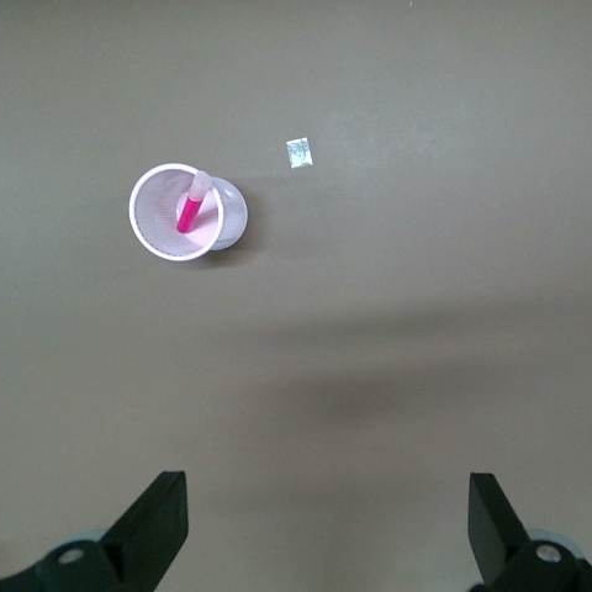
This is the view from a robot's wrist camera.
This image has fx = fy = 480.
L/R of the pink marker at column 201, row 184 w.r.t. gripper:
left
